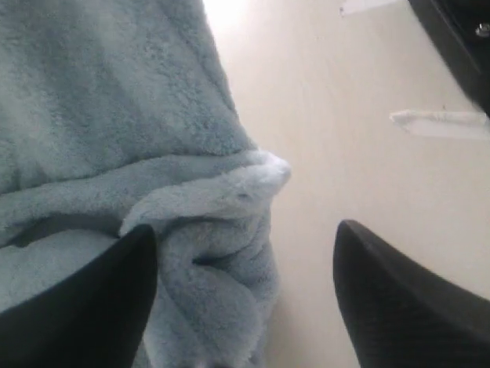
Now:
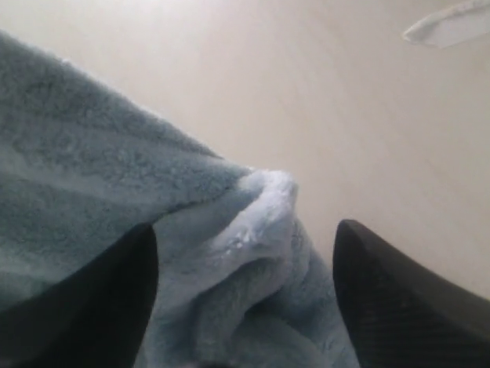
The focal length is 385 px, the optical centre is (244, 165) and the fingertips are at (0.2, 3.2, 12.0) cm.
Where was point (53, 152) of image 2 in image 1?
[154, 40]
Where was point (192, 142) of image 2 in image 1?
[231, 101]
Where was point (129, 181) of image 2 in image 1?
[182, 98]
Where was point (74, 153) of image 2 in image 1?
[165, 50]
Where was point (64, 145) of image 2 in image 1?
[163, 40]
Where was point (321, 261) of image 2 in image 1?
[271, 248]
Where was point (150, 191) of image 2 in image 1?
[189, 115]
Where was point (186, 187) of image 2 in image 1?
[212, 129]
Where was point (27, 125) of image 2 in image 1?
[152, 9]
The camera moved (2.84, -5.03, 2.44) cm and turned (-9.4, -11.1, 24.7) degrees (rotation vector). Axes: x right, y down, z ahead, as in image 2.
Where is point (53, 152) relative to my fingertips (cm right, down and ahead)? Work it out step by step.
In image 1: (154, 40)
Lens distortion: small
With the camera's turn undone = (154, 40) rotated by (9.4, 11.1, -24.7) degrees = (167, 10)
Disparity in y = 10 − 152 = -142 px
Pixels from centre = 10 − 165 = -155 px
Depth = (focal length × move down − pixels from centre × move ahead) / disparity = (385 × (-5.03) − (-155) × 2.44) / (-142) = (-1936.55 − (-378.2)) / (-142) = -1558.35 / (-142) = 11.0 cm
Right of the camera = (x − centre x) × depth / focal length = (53 − 244) × 11.0 / 385 = -5.5 cm
Down from the camera = (y − centre y) × depth / focal length = (152 − 165) × 11.0 / 385 = -0.4 cm
Offset = (right, down, depth) − fingertips = (-5.5, -0.4, 11.0) − (0.2, 3.2, 12.0) = (-5.7, -3.6, -1.0) cm
Between the fingers? no
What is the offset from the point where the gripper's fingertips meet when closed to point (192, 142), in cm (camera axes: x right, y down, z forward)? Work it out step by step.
In image 1: (231, 101)
Lens distortion: small
With the camera's turn undone = (231, 101) rotated by (9.4, 11.1, -24.7) degrees = (264, 31)
Disparity in y = 31 − 142 = -111 px
Pixels from centre = 31 − 165 = -134 px
Depth = (focal length × move down − pixels from centre × move ahead) / disparity = (385 × (-5.03) − (-134) × 2.44) / (-111) = (-1936.55 − (-326.96)) / (-111) = -1609.59 / (-111) = 14.5 cm
Right of the camera = (x − centre x) × depth / focal length = (192 − 244) × 14.5 / 385 = -2.0 cm
Down from the camera = (y − centre y) × depth / focal length = (142 − 165) × 14.5 / 385 = -0.9 cm
Offset = (right, down, depth) − fingertips = (-2.0, -0.9, 14.5) − (0.2, 3.2, 12.0) = (-2.2, -4.1, 2.5) cm
Between the fingers? no
